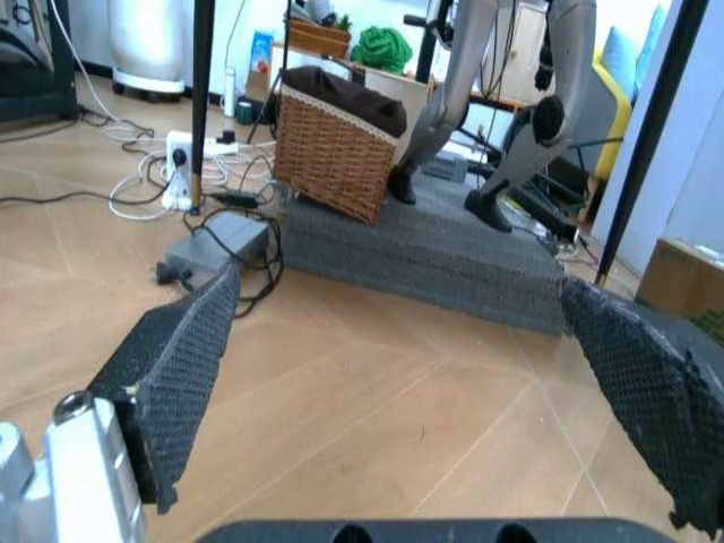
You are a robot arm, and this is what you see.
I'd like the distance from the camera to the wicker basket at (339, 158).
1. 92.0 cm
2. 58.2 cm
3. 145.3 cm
1
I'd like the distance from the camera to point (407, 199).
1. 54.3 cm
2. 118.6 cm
2
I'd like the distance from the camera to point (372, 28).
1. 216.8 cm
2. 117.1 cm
1
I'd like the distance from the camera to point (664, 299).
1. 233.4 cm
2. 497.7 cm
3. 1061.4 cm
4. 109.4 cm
4
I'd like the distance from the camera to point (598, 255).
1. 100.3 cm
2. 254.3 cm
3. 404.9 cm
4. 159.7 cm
4
